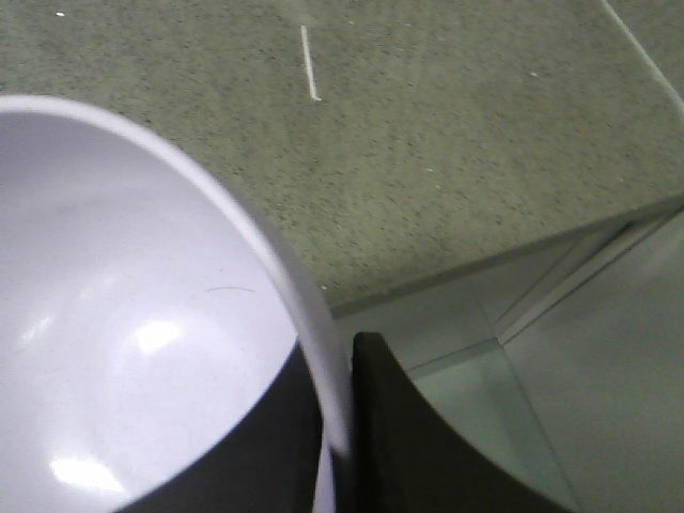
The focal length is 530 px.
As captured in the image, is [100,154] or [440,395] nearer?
[100,154]

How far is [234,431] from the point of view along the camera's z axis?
78 mm

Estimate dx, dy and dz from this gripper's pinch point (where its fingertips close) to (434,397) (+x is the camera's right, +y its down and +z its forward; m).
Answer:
(0.198, 0.310, 1.031)

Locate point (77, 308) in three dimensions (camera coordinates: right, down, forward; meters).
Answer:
(-0.079, 0.020, 0.160)

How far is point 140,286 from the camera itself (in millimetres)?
159

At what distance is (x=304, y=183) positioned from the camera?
45.1 centimetres

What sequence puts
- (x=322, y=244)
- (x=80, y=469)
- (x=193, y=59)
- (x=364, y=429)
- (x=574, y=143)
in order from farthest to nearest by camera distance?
(x=193, y=59) > (x=574, y=143) > (x=322, y=244) > (x=80, y=469) > (x=364, y=429)

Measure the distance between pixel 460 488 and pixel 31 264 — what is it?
0.453 ft

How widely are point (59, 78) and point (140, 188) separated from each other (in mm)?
442

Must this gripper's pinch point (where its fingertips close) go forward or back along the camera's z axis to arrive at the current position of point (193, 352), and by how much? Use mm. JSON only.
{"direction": "forward", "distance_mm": 37}

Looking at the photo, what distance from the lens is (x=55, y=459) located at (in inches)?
6.10

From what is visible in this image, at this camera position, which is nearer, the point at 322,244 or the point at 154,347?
the point at 154,347

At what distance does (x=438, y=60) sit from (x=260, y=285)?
1.393 ft

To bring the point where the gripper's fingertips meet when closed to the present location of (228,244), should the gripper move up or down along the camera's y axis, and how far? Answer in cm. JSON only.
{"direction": "up", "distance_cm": 2.9}

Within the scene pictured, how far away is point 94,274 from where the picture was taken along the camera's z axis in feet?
0.52

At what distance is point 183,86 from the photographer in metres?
0.50

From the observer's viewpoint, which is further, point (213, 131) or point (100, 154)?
point (213, 131)

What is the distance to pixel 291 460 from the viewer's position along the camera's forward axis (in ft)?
0.23

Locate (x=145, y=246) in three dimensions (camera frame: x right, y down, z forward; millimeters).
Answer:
(-57, 2, 153)

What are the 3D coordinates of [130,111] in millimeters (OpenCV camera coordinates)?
(-192, -117, 485)

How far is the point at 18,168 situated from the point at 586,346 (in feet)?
2.49

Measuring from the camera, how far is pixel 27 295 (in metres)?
0.16

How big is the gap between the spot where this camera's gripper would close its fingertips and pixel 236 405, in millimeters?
48

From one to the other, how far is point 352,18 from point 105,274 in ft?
1.48

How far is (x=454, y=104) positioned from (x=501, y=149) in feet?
0.20

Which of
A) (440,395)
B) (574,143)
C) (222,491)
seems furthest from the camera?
(440,395)

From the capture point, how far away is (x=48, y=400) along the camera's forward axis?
0.518 feet
